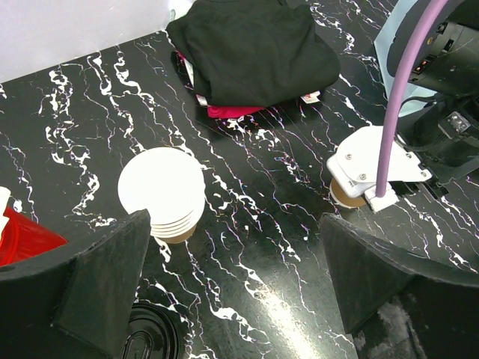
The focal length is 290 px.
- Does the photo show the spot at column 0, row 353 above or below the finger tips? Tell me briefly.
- The spot at column 0, row 353 appears below the finger tips in the photo.
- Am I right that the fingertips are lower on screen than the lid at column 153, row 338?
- No.
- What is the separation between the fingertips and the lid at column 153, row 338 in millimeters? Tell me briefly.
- 232 mm.
